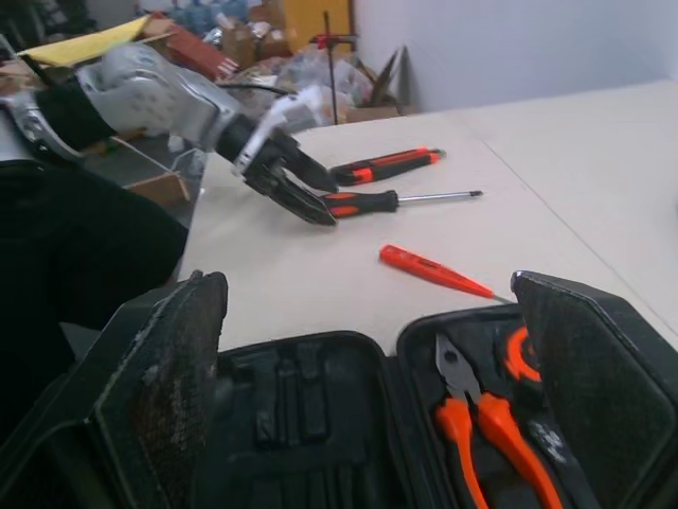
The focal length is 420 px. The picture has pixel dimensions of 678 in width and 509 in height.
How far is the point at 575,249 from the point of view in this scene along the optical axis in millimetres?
394

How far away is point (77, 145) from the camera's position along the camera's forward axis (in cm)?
38.8

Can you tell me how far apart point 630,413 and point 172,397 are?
70 millimetres

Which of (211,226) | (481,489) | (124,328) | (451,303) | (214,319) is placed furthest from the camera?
(211,226)

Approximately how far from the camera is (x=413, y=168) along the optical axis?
53.2 cm

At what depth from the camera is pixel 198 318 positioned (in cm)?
8.0

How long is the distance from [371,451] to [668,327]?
0.832 ft

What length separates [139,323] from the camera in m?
0.065

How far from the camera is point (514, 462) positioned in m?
0.222

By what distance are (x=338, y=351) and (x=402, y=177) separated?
300mm

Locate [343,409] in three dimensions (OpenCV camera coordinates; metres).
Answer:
(0.003, 0.097, 0.262)

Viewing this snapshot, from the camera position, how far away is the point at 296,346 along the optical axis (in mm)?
303

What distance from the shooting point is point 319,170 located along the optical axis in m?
0.449

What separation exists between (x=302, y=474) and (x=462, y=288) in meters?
0.202

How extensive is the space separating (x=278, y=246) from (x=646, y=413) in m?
0.390

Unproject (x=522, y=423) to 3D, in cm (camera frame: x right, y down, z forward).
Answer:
(10.6, 9.6, 23.5)

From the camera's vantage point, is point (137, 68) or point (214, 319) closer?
point (214, 319)

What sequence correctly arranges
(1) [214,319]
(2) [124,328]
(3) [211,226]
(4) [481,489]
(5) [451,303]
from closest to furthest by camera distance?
1. (2) [124,328]
2. (1) [214,319]
3. (4) [481,489]
4. (5) [451,303]
5. (3) [211,226]

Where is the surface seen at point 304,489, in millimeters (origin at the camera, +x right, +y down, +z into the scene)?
(-19, 130, 230)

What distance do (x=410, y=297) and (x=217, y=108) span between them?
252 mm

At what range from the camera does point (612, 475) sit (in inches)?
2.55

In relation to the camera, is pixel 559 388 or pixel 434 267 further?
pixel 434 267
